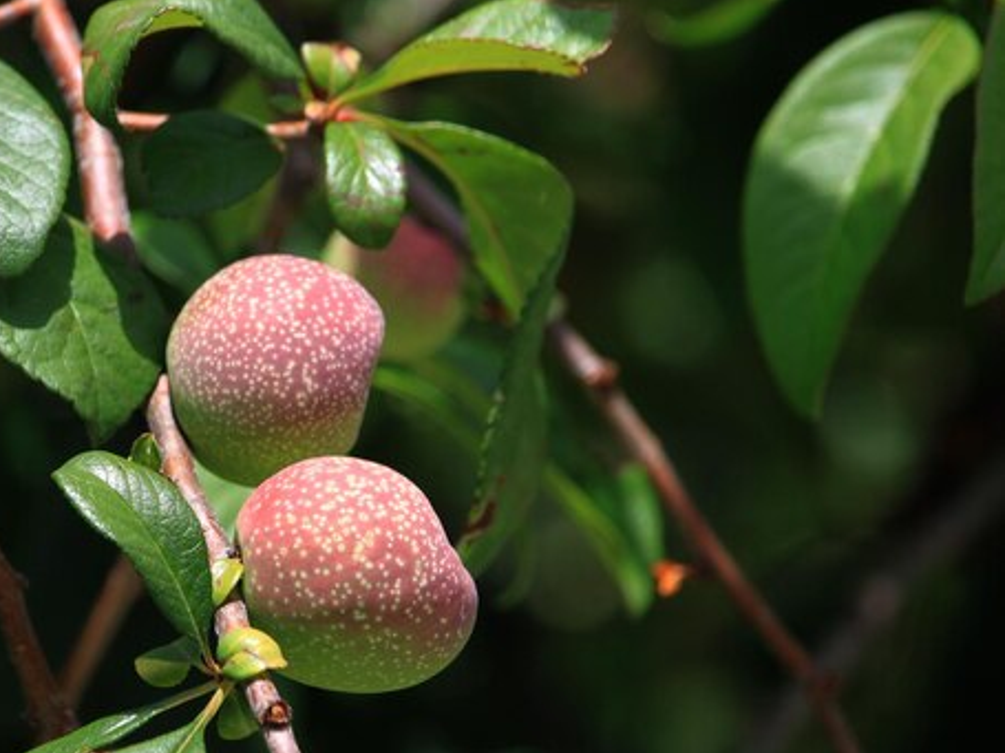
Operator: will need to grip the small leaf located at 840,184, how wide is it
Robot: About 27 millimeters.
